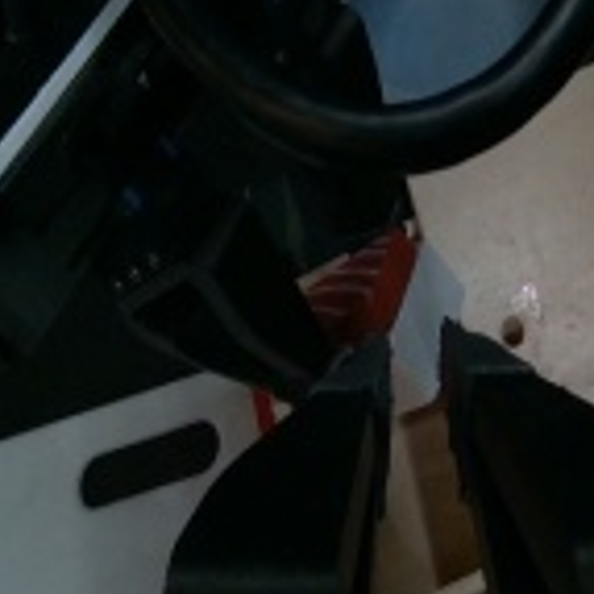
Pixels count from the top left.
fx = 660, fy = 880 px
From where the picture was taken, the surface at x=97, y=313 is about 425 millimeters away.
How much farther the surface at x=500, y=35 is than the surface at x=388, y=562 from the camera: 85 millimeters.
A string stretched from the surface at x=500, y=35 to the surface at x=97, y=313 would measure 284 millimeters.
